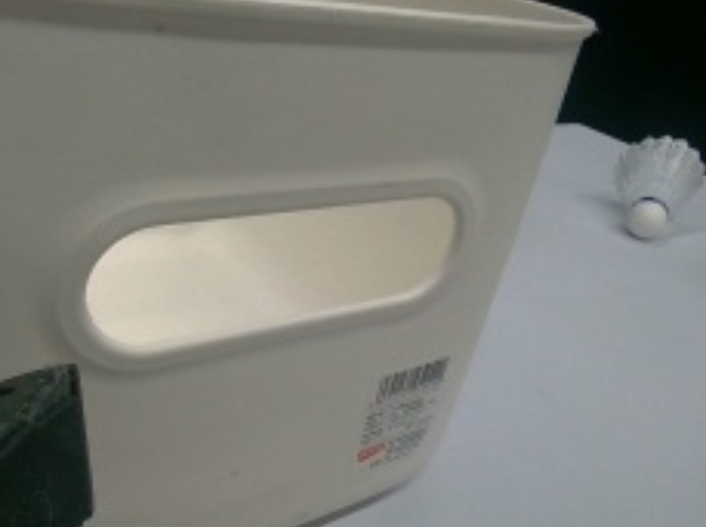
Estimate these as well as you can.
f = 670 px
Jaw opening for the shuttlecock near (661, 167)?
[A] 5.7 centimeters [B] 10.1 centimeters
A
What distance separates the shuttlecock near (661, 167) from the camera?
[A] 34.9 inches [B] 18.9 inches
B
